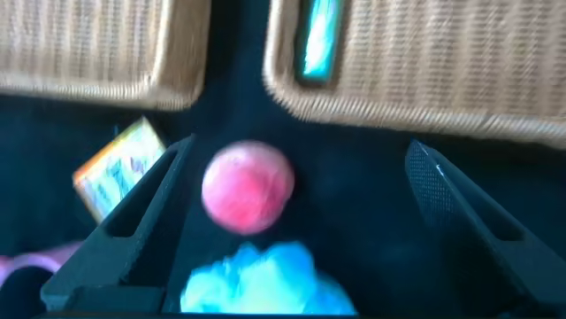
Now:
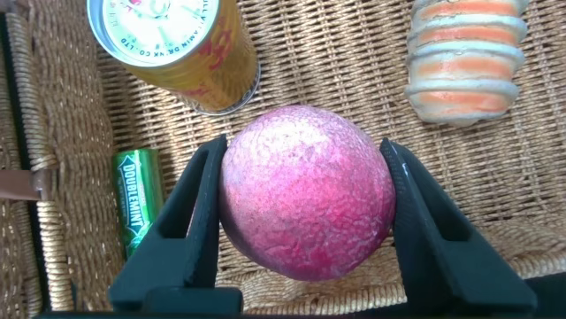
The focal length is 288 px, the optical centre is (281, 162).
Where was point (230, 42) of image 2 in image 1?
out of view
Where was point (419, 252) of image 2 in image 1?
on the gripper
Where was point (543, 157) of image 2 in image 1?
out of view
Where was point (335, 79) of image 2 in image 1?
out of view
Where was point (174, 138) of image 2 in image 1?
out of view
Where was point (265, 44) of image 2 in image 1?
out of view
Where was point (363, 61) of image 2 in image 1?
out of view
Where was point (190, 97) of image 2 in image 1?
out of view
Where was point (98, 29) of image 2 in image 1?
out of view
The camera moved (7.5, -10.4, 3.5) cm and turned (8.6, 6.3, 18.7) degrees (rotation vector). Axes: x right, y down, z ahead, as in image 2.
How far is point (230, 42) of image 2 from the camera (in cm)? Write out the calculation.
In image 1: out of view, so can't triangulate
Estimated depth ≈ 13.6 cm
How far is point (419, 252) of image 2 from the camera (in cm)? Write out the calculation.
In image 1: it moves with the camera, so can't triangulate
Estimated depth ≈ 8.9 cm
